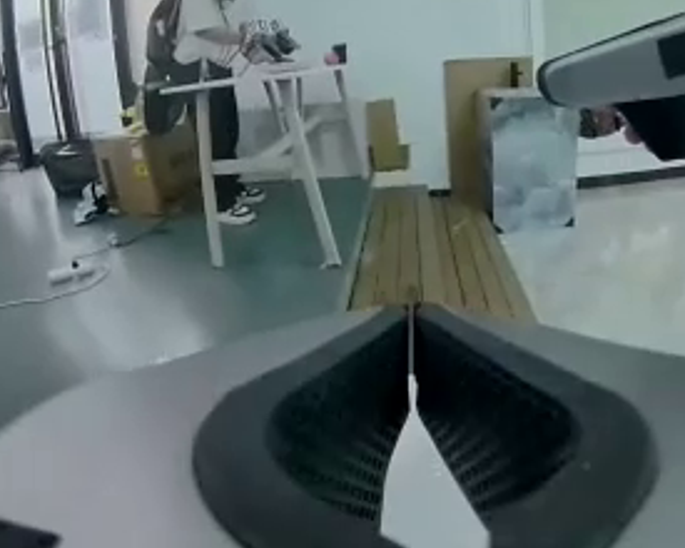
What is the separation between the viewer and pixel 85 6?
2.425 meters

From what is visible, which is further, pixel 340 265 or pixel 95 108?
pixel 95 108

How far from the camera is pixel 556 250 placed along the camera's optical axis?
183.0cm

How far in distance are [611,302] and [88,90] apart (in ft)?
13.339

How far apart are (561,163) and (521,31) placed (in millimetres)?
950

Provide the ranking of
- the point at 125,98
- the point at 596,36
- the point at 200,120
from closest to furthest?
the point at 200,120 → the point at 596,36 → the point at 125,98

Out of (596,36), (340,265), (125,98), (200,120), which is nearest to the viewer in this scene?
(200,120)

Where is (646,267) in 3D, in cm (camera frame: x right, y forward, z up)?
(145.7, 154.7, -8.2)

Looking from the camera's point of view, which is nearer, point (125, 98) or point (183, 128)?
point (183, 128)

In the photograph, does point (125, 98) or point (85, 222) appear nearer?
point (85, 222)

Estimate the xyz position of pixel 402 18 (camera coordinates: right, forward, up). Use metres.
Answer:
(0.340, 1.942, 1.565)

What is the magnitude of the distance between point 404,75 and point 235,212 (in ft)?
4.431

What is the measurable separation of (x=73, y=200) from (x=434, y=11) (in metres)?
2.771

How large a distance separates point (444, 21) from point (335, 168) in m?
1.206

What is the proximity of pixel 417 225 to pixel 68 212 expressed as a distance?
2.166m

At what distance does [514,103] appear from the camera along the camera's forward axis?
5.433 feet

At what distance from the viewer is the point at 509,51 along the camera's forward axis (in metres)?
1.946

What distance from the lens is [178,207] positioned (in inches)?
85.18

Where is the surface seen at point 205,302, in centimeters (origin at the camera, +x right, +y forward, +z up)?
(-48.5, 140.0, -11.6)

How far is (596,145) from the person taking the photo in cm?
216.6

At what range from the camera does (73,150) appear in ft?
7.757

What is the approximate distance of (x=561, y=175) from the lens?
6.027ft

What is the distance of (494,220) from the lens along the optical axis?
203.0 centimetres
